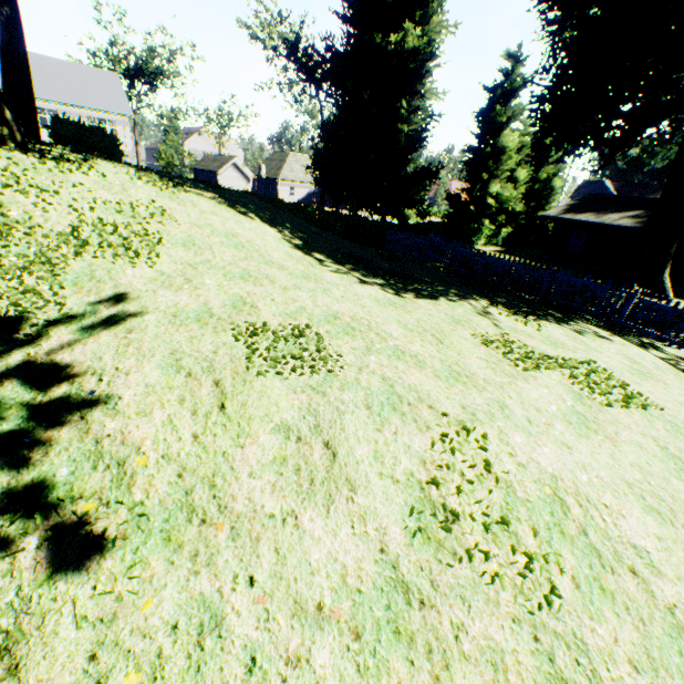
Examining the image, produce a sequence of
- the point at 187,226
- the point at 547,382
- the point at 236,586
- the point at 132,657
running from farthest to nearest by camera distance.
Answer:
the point at 187,226 > the point at 547,382 > the point at 236,586 > the point at 132,657

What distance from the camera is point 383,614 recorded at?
2.77m

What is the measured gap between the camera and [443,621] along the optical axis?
2.80 meters

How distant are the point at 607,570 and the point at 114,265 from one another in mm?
7617

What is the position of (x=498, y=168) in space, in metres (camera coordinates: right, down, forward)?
(14.68, -16.19, 33.23)

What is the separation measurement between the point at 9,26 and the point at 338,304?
1370cm

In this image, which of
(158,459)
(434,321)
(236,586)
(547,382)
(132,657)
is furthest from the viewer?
(434,321)

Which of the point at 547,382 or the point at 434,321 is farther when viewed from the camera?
the point at 434,321

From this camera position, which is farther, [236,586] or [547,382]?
[547,382]

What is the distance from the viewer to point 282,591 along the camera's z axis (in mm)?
2731

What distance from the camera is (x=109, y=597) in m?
2.47

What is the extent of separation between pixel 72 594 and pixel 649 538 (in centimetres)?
543

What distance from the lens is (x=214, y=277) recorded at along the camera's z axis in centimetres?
641

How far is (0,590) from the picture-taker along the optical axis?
239 cm

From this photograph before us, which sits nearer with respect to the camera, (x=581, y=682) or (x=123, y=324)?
(x=581, y=682)

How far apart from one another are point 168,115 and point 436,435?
311 feet

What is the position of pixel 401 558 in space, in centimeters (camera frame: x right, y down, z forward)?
(52, 189, 307)

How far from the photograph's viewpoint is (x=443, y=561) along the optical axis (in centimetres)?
310

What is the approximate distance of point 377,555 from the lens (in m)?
3.06

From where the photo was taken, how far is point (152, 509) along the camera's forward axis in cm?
301

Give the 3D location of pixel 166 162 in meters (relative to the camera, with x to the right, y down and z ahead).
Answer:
(-32.22, -33.01, 65.89)

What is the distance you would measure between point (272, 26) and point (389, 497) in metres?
37.0

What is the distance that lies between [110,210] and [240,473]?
21.8 ft
